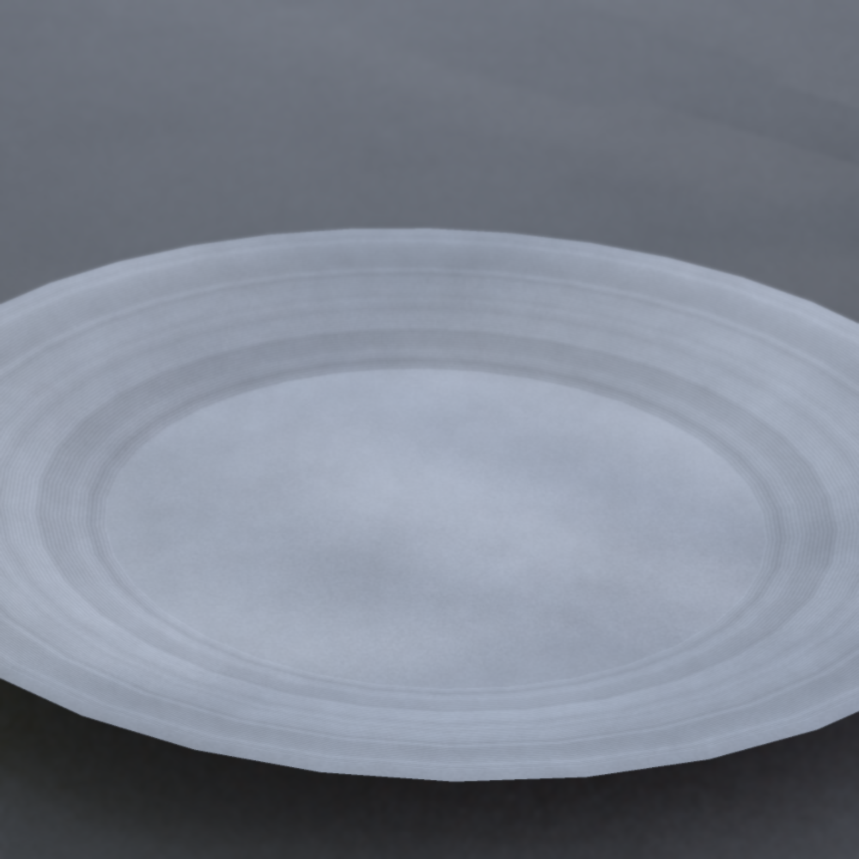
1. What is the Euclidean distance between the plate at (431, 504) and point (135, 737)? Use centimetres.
10.1
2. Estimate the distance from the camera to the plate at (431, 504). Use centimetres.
45.6
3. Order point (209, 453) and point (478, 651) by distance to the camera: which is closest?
point (478, 651)
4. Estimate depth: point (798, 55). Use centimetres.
79.6
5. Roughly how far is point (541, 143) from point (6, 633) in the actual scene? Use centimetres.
35.9
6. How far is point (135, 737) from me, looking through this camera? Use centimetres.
38.1
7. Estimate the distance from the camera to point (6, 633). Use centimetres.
37.8
